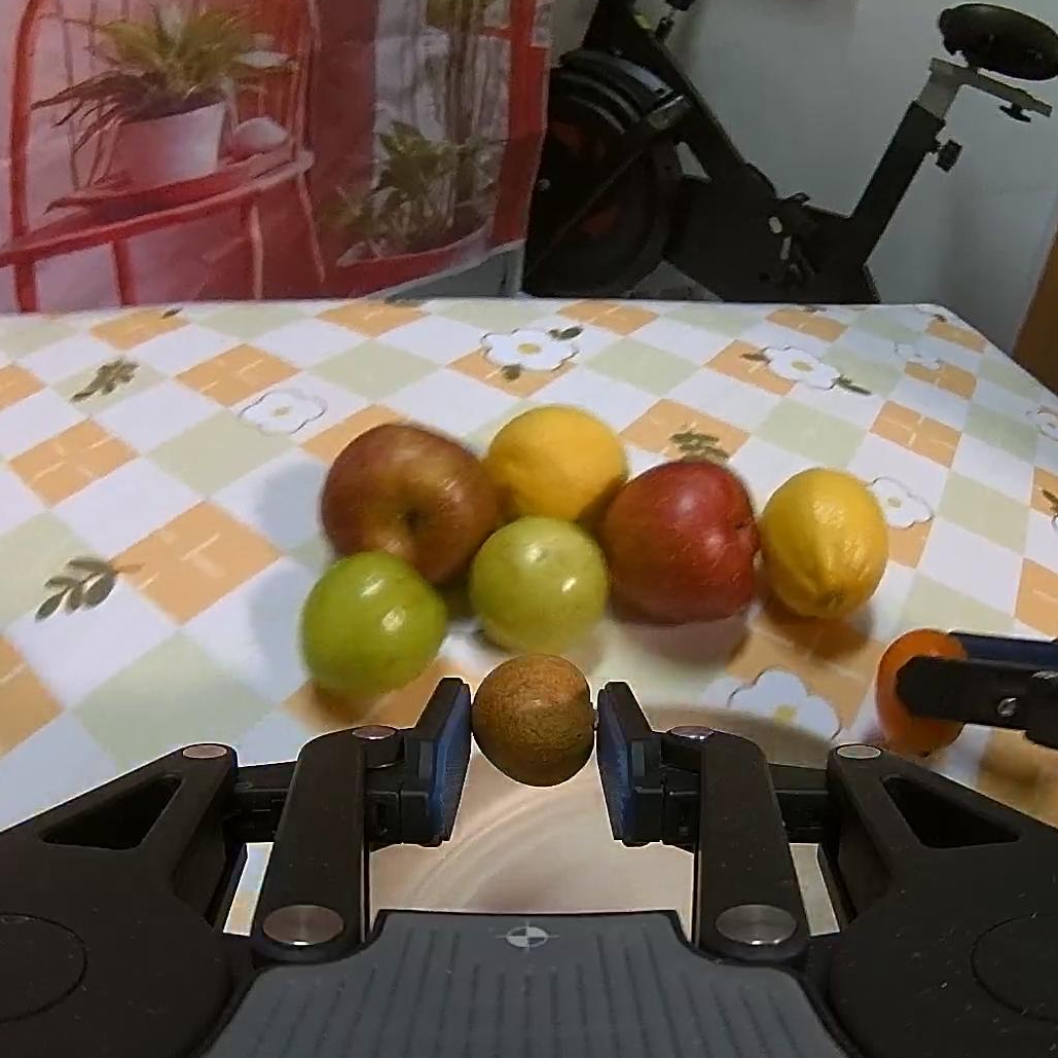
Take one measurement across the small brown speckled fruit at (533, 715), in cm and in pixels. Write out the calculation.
Real span ≈ 2.7 cm
Edge pixels: (533, 655), (533, 787)
Span in pixels = 787 − 655 = 132 px
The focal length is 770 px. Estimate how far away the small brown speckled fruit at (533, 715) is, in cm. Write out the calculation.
Distance from the camera = focal length × real span ÷ span in pixels = 770 × 2.7 ÷ 132 = 15.8 cm
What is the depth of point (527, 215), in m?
1.357
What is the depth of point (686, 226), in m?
1.319
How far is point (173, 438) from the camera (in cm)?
35.8
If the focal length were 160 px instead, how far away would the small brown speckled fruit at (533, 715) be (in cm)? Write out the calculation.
Distance from the camera = focal length × real span ÷ span in pixels = 160 × 2.7 ÷ 132 = 3.3 cm
